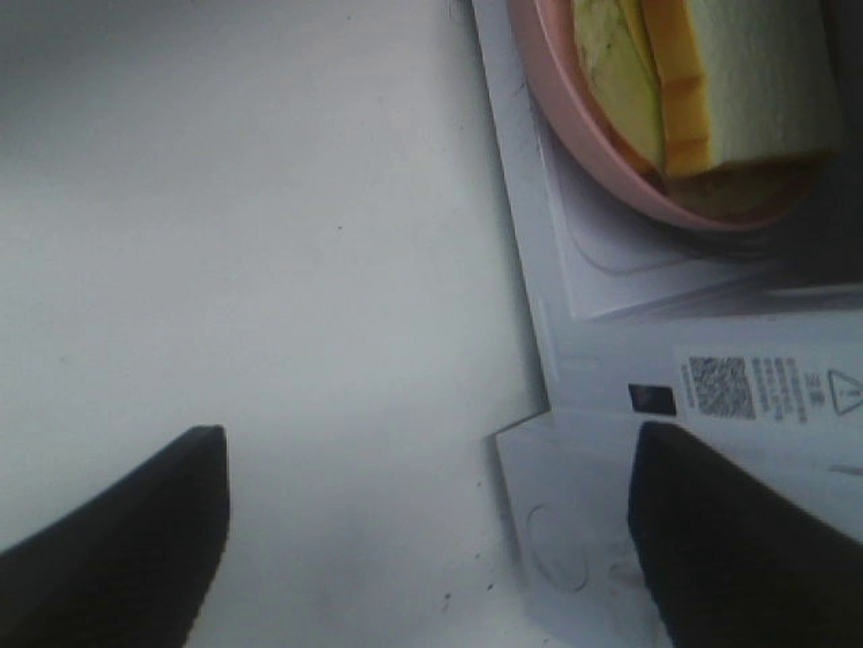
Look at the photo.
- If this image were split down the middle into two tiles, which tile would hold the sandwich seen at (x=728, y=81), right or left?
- right
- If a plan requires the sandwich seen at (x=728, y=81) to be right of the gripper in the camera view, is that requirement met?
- yes
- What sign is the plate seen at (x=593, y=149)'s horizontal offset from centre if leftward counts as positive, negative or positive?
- negative
